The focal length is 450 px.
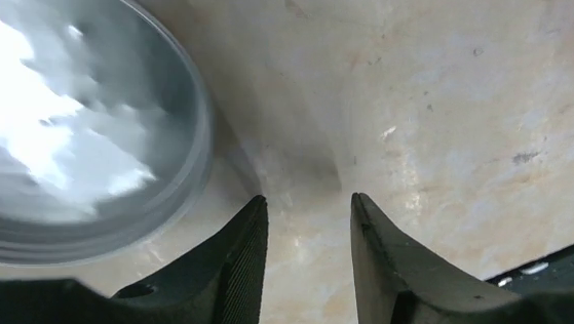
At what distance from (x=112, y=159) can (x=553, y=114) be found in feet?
0.504

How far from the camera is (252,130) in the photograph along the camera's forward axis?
134 millimetres

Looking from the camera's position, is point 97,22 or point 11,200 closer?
point 97,22

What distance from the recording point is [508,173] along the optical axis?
175mm

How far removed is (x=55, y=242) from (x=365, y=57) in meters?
0.109

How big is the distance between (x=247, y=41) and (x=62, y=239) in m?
0.084

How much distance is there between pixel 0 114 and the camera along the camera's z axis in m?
0.112

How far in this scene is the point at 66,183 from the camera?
0.423ft

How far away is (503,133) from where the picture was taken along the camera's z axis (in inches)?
6.32

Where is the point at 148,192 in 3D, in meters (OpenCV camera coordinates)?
(-0.042, 0.009, 0.138)

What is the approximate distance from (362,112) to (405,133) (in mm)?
20

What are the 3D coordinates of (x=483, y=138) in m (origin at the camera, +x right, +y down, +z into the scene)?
(0.072, -0.009, 0.159)

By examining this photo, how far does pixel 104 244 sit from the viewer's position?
14.4cm

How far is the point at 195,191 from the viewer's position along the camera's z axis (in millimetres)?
142

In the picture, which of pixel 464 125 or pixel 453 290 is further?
pixel 464 125

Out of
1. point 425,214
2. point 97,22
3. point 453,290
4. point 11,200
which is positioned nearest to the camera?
point 453,290

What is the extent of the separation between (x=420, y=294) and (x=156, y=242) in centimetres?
10.5

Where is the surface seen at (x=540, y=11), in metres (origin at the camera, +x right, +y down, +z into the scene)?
(0.079, -0.047, 0.132)

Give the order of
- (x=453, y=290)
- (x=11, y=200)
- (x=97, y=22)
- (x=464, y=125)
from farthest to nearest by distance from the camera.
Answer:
(x=464, y=125) → (x=11, y=200) → (x=97, y=22) → (x=453, y=290)

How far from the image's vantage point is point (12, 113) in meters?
0.113

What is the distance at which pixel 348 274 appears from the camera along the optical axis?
19.0 cm

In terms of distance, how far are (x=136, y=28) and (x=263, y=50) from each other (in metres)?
0.032

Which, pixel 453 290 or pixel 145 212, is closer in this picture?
pixel 453 290
